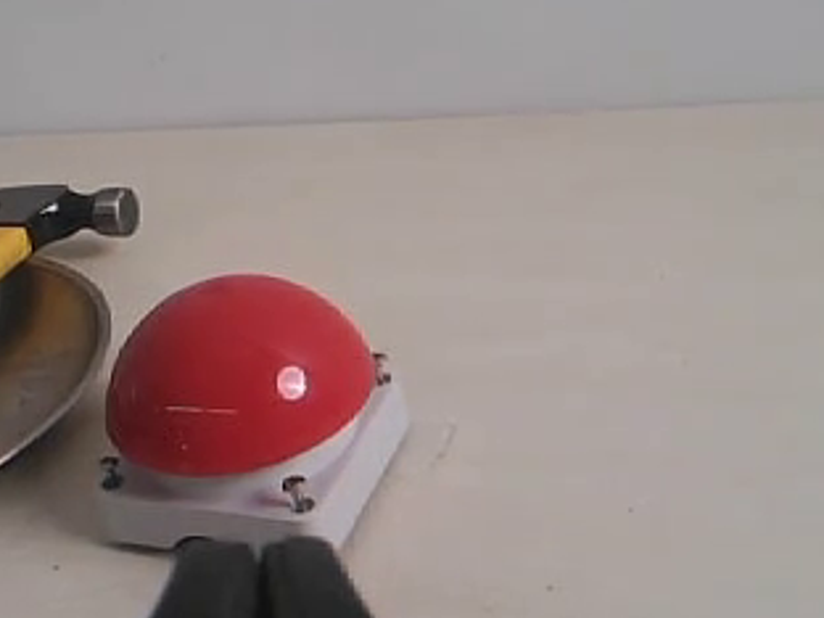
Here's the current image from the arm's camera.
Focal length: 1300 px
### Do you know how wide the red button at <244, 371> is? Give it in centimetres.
Approximately 8.9 centimetres.

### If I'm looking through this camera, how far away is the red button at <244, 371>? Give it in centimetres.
Approximately 41.7 centimetres.

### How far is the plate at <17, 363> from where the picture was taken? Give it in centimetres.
Approximately 56.5 centimetres.

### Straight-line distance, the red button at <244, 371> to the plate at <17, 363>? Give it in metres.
Approximately 0.177 metres.

